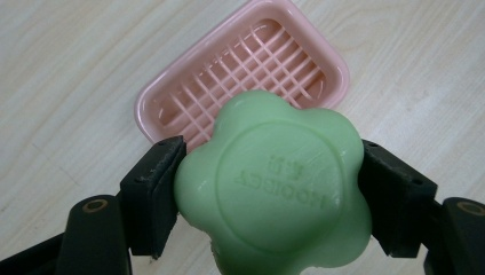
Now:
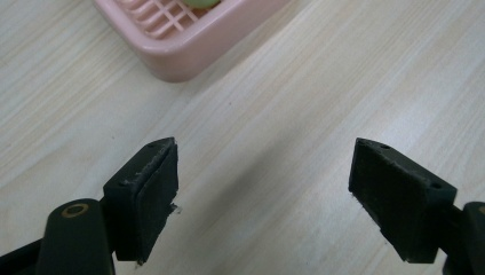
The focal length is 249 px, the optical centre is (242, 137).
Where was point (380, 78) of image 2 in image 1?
hidden
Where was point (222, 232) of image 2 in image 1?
out of view
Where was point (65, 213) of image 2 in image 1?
on the gripper
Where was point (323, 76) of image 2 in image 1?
hidden
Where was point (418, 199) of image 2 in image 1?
on the gripper
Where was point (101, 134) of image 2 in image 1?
hidden
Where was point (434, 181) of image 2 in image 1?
on the gripper
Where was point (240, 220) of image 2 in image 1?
out of view
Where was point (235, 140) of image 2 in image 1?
hidden
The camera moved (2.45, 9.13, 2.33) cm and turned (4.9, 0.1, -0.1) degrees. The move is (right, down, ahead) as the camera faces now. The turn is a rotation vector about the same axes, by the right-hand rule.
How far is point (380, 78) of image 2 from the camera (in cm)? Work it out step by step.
Match in image 1: hidden, so can't triangulate
Depth by eye ≈ 15.5 cm
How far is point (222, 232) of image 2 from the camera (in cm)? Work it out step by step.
Match in image 1: out of view, so can't triangulate
Depth by eye ≈ 13.8 cm
